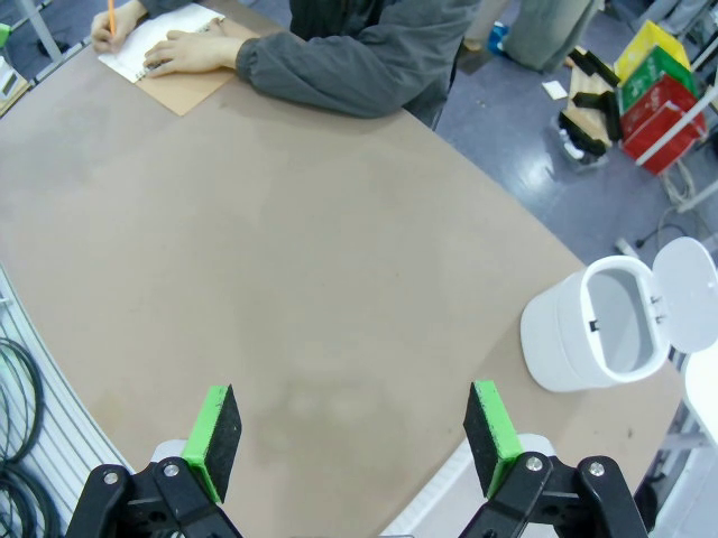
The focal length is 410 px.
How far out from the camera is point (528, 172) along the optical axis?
5.414ft

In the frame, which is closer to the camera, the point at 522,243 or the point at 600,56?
the point at 522,243

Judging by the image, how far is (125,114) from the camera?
0.523 m

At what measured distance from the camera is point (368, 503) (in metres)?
0.405

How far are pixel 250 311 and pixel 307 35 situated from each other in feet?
1.844

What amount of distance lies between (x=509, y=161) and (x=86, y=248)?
1.639 metres

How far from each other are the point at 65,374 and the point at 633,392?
0.761 metres

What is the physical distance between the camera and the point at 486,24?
1.627 meters

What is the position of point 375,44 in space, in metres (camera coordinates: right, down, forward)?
(0.021, -0.315, 0.485)

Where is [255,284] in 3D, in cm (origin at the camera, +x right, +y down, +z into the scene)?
(-12.2, 0.6, 46.7)

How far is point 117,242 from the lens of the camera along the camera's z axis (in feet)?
1.519

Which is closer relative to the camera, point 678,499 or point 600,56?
point 678,499

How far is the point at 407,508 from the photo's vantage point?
16.00 inches

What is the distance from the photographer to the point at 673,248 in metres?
0.326

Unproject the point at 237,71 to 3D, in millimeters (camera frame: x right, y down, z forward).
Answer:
(-179, -304, 524)

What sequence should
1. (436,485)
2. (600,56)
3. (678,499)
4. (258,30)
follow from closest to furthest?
(436,485)
(258,30)
(678,499)
(600,56)

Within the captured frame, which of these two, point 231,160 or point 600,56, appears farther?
point 600,56

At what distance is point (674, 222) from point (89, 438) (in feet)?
8.118

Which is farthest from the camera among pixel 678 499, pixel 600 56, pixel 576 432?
pixel 600 56

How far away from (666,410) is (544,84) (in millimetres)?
1925

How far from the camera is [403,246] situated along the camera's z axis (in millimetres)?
502

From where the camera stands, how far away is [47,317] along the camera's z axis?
42.2cm

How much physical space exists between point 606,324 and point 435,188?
11.37 inches
